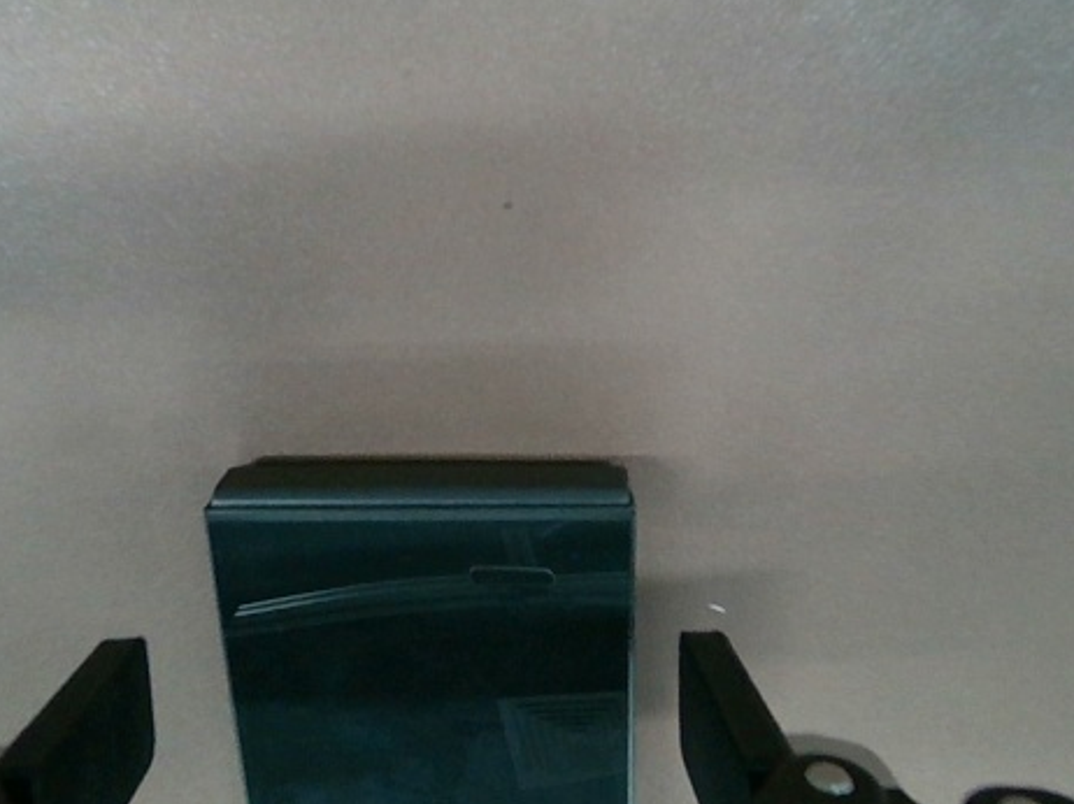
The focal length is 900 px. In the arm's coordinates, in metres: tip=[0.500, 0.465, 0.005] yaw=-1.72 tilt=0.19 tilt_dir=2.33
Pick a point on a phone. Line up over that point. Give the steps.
Phone: pixel (424, 670)
Going straight down, the gripper lands at: (415, 651)
Offset right in the image ≈ 0.004 m
Offset up in the image ≈ 0.004 m
Image right, in the arm's axes = (cos(yaw), sin(yaw)) = (cos(-1.72), sin(-1.72)) = (-0.149, -0.989)
Image up, in the arm's axes = (-sin(yaw), cos(yaw)) = (0.989, -0.149)
Move = offset right × image right + offset up × image up = 0.004 × (-0.149, -0.989) + 0.004 × (0.989, -0.149) = (0.003, -0.005) m
Target = tip + move = (0.500, 0.465) + (0.003, -0.005) = (0.503, 0.460) m
Length of the move = √(0.003² + (-0.005)²) = 0.006 m
Already lined up (within 0.02 m)? 0.006 < 0.02, so yes
